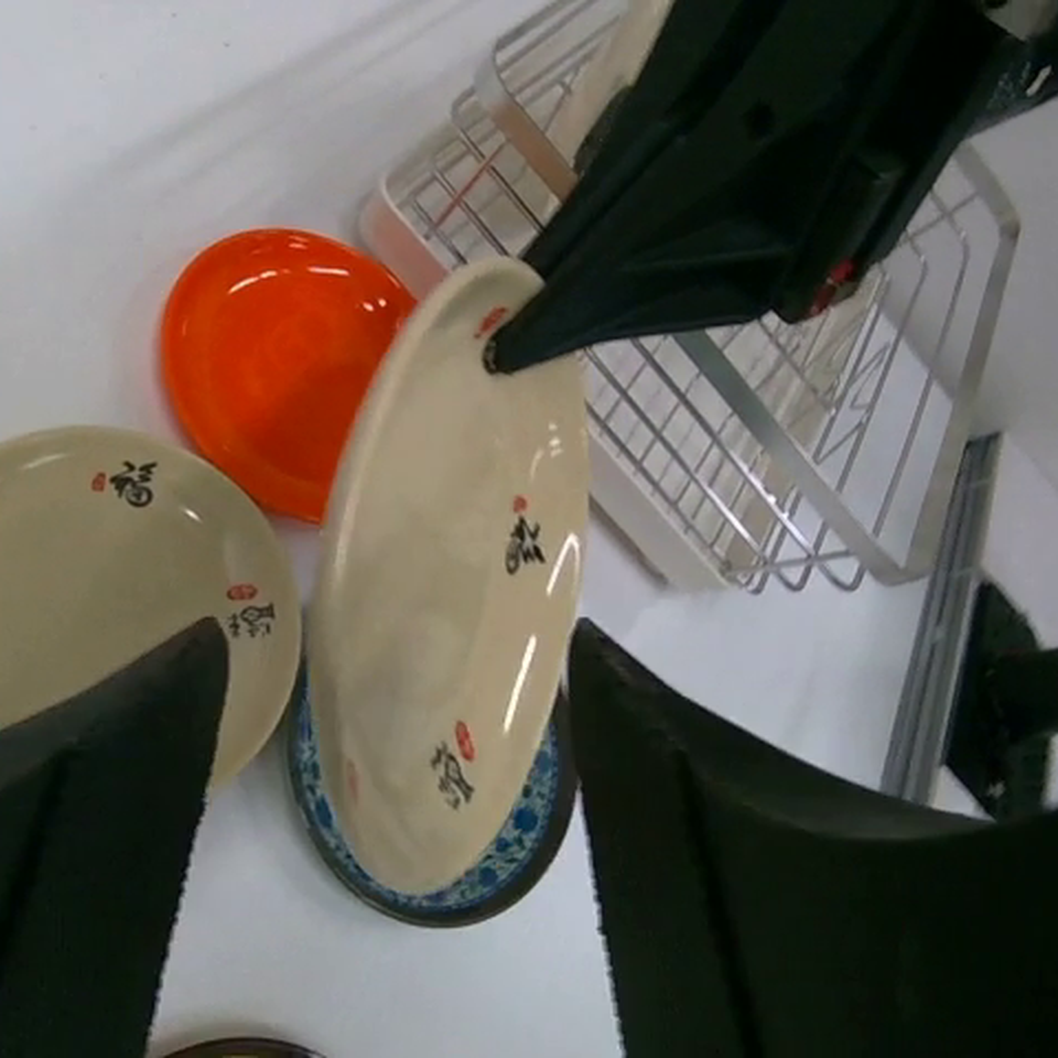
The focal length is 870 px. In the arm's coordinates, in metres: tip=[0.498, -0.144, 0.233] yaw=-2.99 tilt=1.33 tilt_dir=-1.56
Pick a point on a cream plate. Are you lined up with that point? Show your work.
Cream plate: at (441, 611)
Where the gripper would land if lowered vertically: (334, 663)
Error right in the picture ≈ 0.044 m
Error up in the picture ≈ 0.028 m
Picture right, in the arm's axes = (cos(yaw), sin(yaw)) = (cos(-2.99), sin(-2.99)) = (-0.989, -0.151)
Picture up, in the arm's axes = (-sin(yaw), cos(yaw)) = (0.151, -0.989)
Move = error right × picture right + error up × picture up = 0.044 × (-0.989, -0.151) + 0.028 × (0.151, -0.989) = (-0.039, -0.034) m
Goal = tip + move = (0.498, -0.144) + (-0.039, -0.034) = (0.459, -0.178) m
Length of the move = √((-0.039)² + (-0.034)²) = 0.052 m
Lined up (within 0.02 m)? 0.052 ≥ 0.02, so no
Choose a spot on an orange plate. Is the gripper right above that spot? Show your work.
Orange plate: at (281, 320)
Where the gripper would land if lowered vertically: (334, 663)
Error right in the picture ≈ 0.040 m (as if seen from straight overhead; perspective puts the point's pixel left of the landing spot)
Error up in the picture ≈ 0.211 m
Picture right, in the arm's axes = (cos(yaw), sin(yaw)) = (cos(-2.99), sin(-2.99)) = (-0.989, -0.151)
Picture up, in the arm's axes = (-sin(yaw), cos(yaw)) = (0.151, -0.989)
Move = error right × picture right + error up × picture up = 0.040 × (-0.989, -0.151) + 0.211 × (0.151, -0.989) = (-0.008, -0.215) m
Goal = tip + move = (0.498, -0.144) + (-0.008, -0.215) = (0.490, -0.359) m
Length of the move = √((-0.008)² + (-0.215)²) = 0.215 m
Lined up (within 0.02 m)? 0.215 ≥ 0.02, so no
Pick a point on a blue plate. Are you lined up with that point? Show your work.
Blue plate: at (521, 854)
Where the gripper would land if lowered vertically: (334, 663)
Error right in the picture ≈ 0.178 m
Error up in the picture ≈ -0.021 m
Picture right, in the arm's axes = (cos(yaw), sin(yaw)) = (cos(-2.99), sin(-2.99)) = (-0.989, -0.151)
Picture up, in the arm's axes = (-sin(yaw), cos(yaw)) = (0.151, -0.989)
Move = error right × picture right + error up × picture up = 0.178 × (-0.989, -0.151) + (-0.021) × (0.151, -0.989) = (-0.179, -0.006) m
Goal = tip + move = (0.498, -0.144) + (-0.179, -0.006) = (0.319, -0.150) m
Length of the move = √((-0.179)² + (-0.006)²) = 0.179 m
Lined up (within 0.02 m)? 0.179 ≥ 0.02, so no
